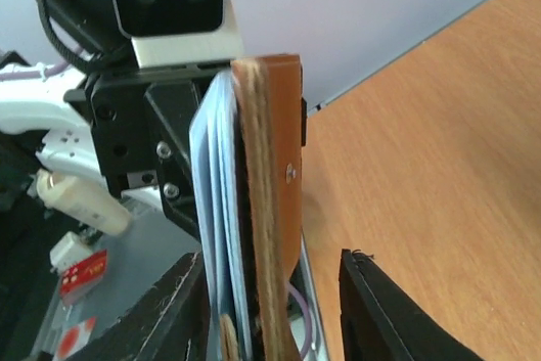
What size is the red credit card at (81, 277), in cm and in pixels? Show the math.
Physical size ≈ 10.8 cm
Opposite edges: (60, 294), (106, 257)
Size in pixels = sqrt((106 - 60)^2 + (294 - 257)^2) = 59 px
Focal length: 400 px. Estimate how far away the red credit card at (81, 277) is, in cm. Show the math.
Depth = focal length * physical size / size in pixels = 400 * 10.8 / 59 = 73.2 cm
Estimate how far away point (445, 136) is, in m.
0.48
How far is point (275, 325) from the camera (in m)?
0.08
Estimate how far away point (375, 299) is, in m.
0.07
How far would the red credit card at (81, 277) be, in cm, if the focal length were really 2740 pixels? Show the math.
Depth = focal length * physical size / size in pixels = 2740 * 10.8 / 59 = 501.6 cm
